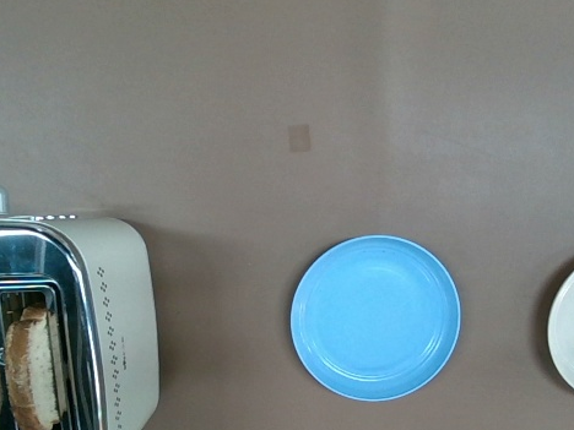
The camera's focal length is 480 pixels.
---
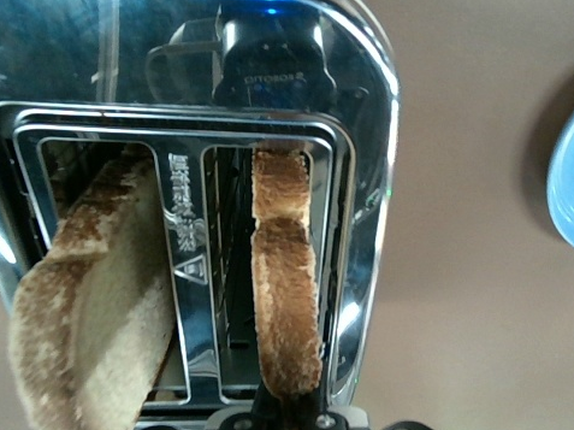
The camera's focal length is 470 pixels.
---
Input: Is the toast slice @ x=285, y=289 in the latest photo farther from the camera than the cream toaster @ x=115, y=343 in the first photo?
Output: Nope.
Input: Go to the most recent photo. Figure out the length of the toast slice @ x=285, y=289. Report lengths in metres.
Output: About 0.079 m.
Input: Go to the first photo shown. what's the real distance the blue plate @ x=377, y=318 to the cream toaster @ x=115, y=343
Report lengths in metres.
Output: About 0.290 m.
